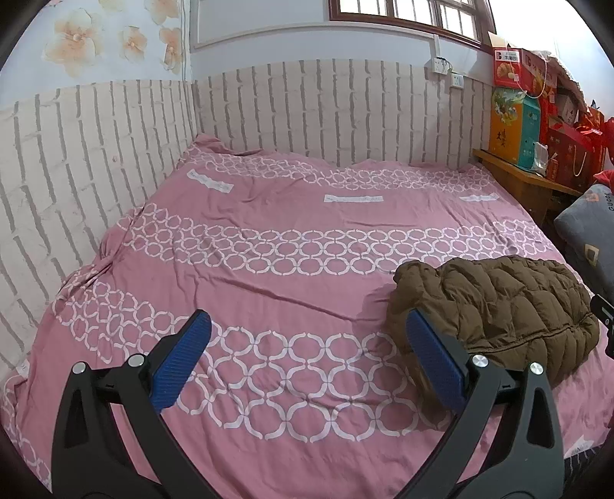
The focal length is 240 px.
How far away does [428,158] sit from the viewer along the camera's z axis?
41.38 inches

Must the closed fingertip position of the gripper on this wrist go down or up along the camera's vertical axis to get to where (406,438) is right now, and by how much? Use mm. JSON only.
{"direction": "down", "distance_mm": 212}

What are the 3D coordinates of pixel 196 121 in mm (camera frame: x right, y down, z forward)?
(-567, -646, 995)

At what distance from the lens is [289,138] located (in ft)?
3.401

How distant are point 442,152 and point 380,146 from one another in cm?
35.8

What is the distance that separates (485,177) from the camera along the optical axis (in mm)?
805

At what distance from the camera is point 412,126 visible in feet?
3.217

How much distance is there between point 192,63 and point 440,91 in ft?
4.180

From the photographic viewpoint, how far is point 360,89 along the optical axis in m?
0.902

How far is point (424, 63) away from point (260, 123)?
0.887m

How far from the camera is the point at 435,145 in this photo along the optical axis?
1011 millimetres

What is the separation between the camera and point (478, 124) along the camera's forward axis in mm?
897

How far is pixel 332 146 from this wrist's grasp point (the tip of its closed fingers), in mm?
1064

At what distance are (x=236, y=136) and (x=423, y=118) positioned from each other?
3.101 ft

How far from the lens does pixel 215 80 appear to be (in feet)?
2.898

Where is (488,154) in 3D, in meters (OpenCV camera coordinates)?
(0.978, -0.498, 0.912)

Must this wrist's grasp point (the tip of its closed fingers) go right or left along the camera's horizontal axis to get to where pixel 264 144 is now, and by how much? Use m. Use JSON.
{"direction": "left", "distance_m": 0.202}

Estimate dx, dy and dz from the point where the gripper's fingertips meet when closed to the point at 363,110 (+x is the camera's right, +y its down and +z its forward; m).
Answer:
(0.269, -0.678, 0.829)

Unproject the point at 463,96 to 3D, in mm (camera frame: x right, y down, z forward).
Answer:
(822, -788, 840)

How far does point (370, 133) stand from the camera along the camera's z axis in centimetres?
101.6

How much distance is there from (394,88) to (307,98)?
430mm

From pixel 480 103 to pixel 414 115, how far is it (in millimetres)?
444
